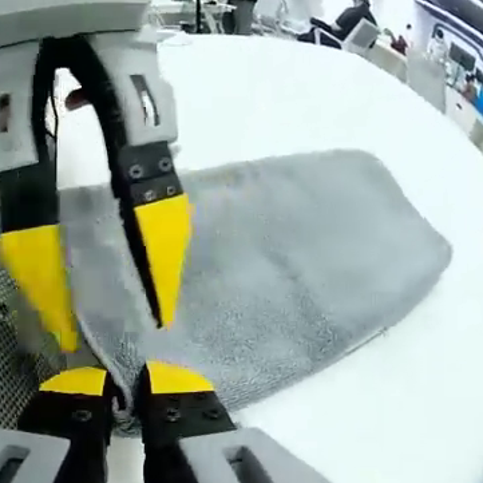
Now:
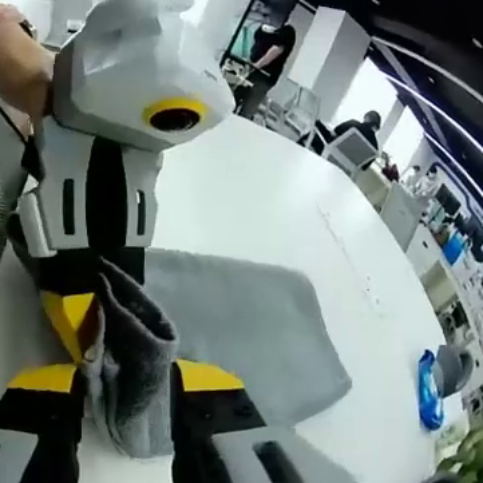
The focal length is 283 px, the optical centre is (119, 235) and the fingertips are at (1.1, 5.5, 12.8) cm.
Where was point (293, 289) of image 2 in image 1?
[360, 167]
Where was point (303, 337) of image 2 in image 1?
[386, 214]
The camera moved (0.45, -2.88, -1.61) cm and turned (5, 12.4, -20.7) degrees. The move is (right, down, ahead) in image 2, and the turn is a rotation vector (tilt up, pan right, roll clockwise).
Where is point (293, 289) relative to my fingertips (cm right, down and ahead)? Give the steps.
Same point in image 1: (360, 167)
Lens distortion: too large to triangulate
Depth ≈ 29.9 cm
Right of the camera ≈ 21.7 cm
Down from the camera ≈ 6.7 cm
Offset = (right, down, depth) - fingertips = (21.7, 6.7, 29.9) - (1.1, 5.5, 12.8) = (20.6, 1.2, 17.1) cm
Is that point where the fingertips would close? no
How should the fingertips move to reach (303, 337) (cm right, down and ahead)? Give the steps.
Same point in image 1: (386, 214)
Lens distortion: too large to triangulate
Depth ≈ 24.9 cm
Right of the camera ≈ 20.3 cm
Down from the camera ≈ 11.2 cm
Offset = (right, down, depth) - fingertips = (20.3, 11.2, 24.9) - (1.1, 5.5, 12.8) = (19.2, 5.7, 12.1) cm
Is that point where the fingertips would close? no
